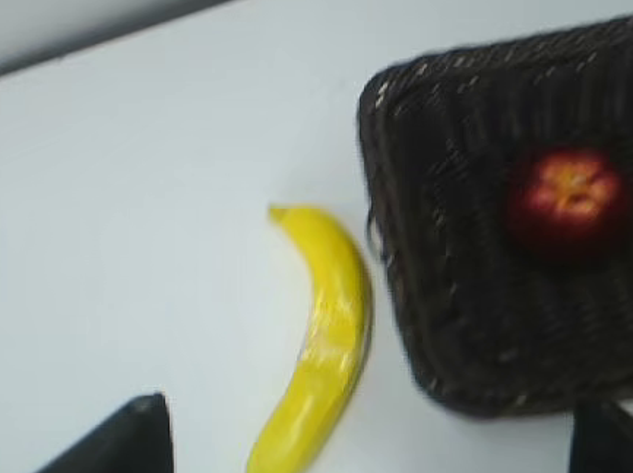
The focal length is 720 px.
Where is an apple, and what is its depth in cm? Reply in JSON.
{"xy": [567, 212], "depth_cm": 44.8}
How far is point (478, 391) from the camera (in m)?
0.378
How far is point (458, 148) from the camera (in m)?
0.495
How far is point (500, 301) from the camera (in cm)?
47.8
